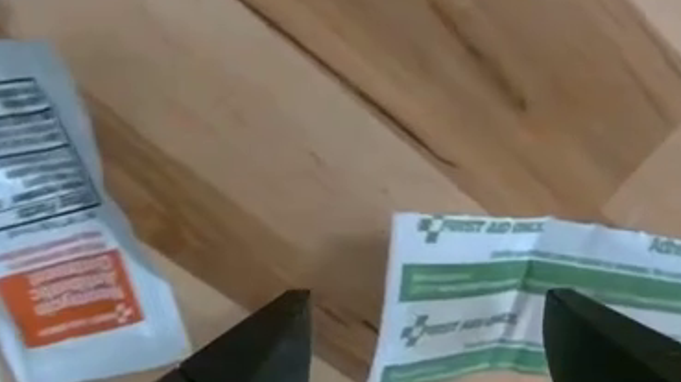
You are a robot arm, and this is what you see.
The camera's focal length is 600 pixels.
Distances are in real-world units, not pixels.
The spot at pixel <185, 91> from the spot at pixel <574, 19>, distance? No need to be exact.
3 inches
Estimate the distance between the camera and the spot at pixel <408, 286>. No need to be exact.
5 inches
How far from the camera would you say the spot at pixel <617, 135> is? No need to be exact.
4 inches
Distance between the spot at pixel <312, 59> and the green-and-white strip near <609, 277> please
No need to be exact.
3 inches
